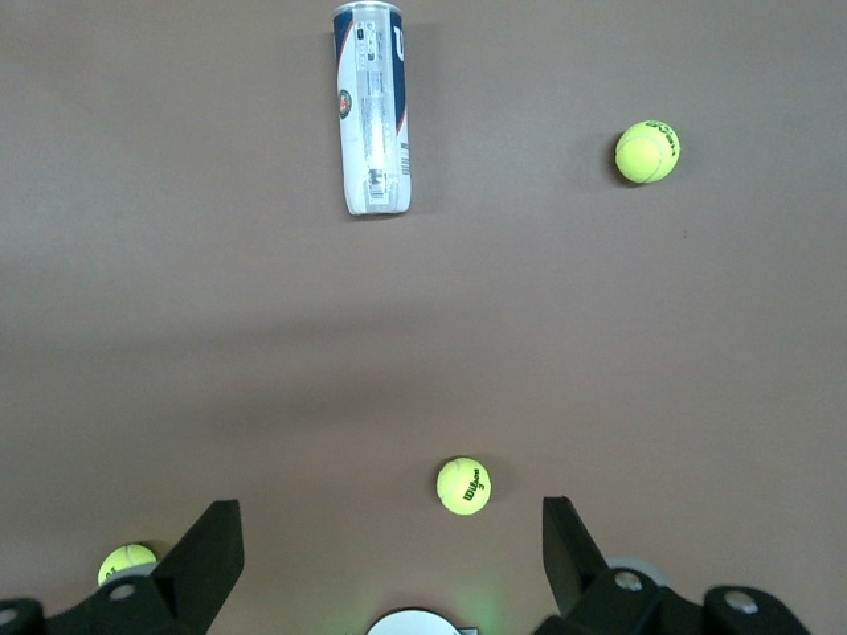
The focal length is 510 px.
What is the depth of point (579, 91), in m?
0.591
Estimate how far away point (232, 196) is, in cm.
61.9
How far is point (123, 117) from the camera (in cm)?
60.3
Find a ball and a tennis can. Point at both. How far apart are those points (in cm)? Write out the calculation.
Ball: pixel (463, 486), depth ≈ 62.6 cm
Tennis can: pixel (372, 105), depth ≈ 53.6 cm
Offset in the image plane ≈ 44.1 cm
Depth offset = 62.6 − 53.6 = 9.0 cm
Straight-line distance = √(offset in the image plane² + depth offset²) = √(44.1² + 9.0²) = 45.0 cm
